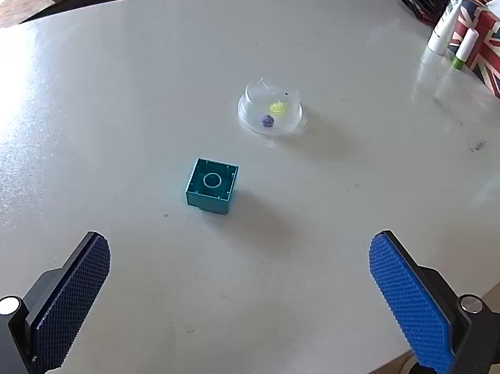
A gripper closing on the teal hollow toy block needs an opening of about 0.032 m.
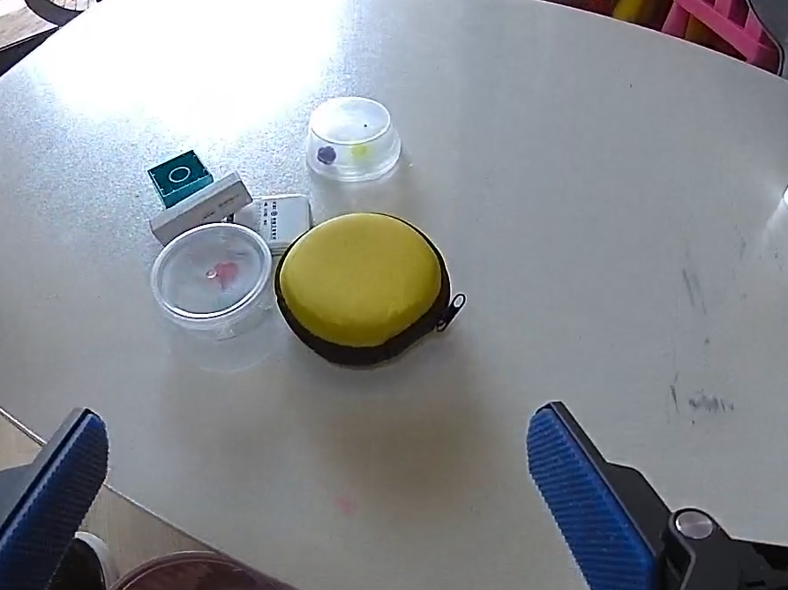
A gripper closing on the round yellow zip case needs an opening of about 0.075 m.
